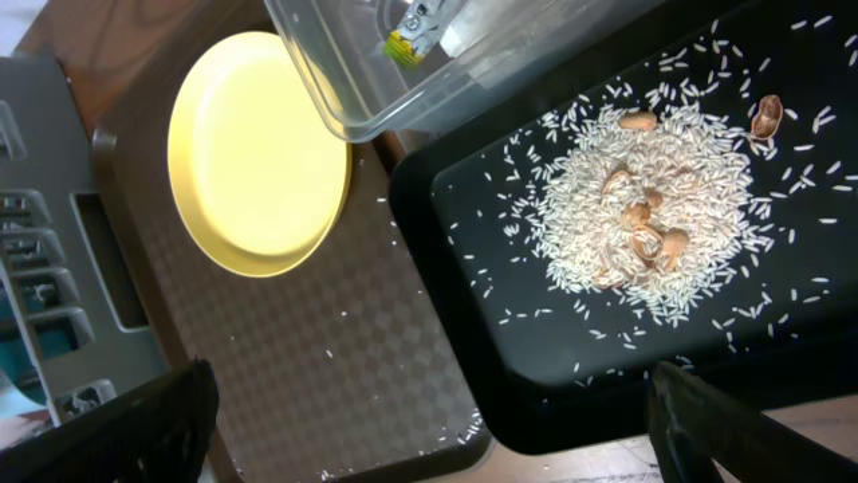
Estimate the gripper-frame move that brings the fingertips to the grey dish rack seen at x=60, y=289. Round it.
33 cm to the left, 13 cm down, 26 cm forward.
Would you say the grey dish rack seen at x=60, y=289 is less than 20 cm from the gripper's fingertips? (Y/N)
N.
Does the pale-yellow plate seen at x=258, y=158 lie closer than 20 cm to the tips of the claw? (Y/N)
N.
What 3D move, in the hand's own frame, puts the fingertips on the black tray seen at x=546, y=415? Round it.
7 cm to the right, 14 cm down, 13 cm forward.
